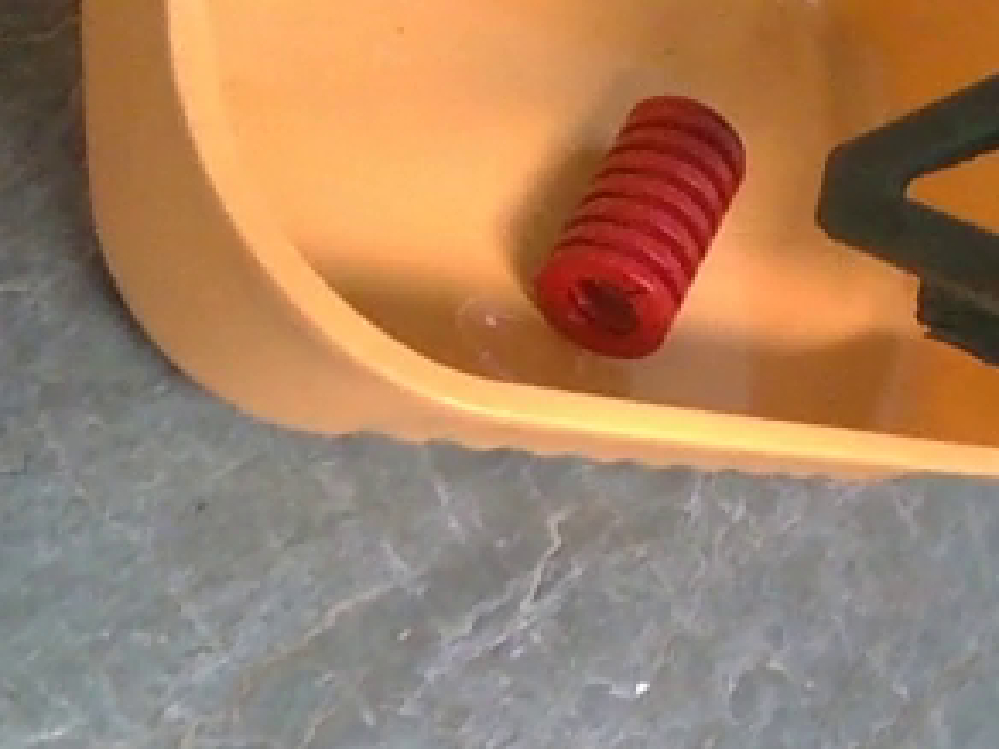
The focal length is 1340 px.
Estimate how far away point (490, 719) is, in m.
0.267
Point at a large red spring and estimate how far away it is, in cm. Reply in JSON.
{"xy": [631, 244], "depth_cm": 27.7}
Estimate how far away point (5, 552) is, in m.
0.211
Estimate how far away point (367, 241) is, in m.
0.263
